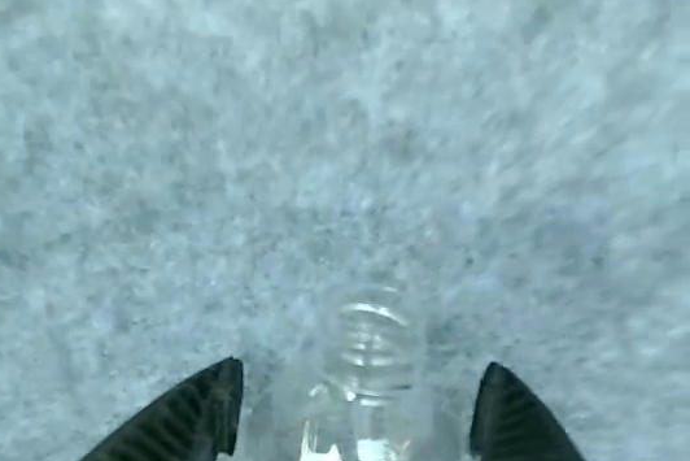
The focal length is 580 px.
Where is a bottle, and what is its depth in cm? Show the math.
Pixel: (354, 444)
Opposite edges: (248, 431), (458, 431)
Apparent size = 458 - 248 = 210 px
True size ~ 4.5 cm
Distance = focal length * true size / apparent size = 580 * 4.5 / 210 = 12.4 cm
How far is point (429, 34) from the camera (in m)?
0.101
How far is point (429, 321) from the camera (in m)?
0.123
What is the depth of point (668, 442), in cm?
13.3
